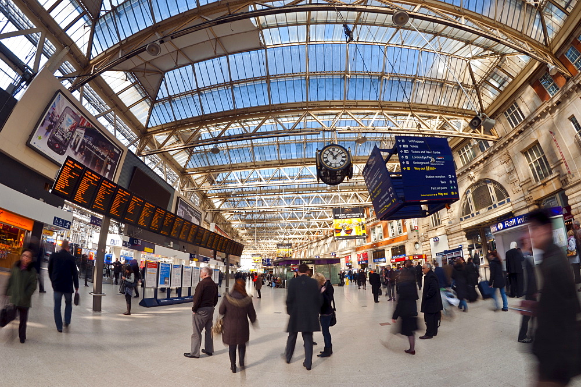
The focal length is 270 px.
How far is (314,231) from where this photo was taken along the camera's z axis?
63.7 m

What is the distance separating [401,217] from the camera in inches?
586

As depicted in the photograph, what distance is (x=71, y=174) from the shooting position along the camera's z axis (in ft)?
26.0

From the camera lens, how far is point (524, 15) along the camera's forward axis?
14352mm

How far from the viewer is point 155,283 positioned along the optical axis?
483 inches

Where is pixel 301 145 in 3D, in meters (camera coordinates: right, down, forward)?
(0.98, -4.38, 24.81)

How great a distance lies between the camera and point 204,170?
2555 cm

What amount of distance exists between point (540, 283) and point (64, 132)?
13.5 meters

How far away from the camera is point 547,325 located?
214 cm

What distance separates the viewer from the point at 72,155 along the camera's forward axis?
422 inches

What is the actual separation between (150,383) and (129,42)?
47.3 ft

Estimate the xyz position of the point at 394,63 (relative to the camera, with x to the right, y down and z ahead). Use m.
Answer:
(6.78, -8.43, 17.77)

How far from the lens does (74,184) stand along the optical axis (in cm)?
802

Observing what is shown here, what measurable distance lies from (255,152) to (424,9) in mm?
15901

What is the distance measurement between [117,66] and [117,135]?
22.7 ft

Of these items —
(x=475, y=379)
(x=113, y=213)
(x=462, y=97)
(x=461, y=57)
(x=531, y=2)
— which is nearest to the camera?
(x=475, y=379)

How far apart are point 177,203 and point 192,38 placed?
38.0 ft

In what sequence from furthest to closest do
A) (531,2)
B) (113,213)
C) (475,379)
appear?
1. (531,2)
2. (113,213)
3. (475,379)

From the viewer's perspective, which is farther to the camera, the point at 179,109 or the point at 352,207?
the point at 352,207

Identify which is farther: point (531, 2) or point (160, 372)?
point (531, 2)

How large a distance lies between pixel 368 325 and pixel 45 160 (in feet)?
40.2

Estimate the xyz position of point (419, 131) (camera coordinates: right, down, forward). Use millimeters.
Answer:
(8163, -3943, 17328)

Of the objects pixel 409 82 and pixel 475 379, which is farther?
pixel 409 82
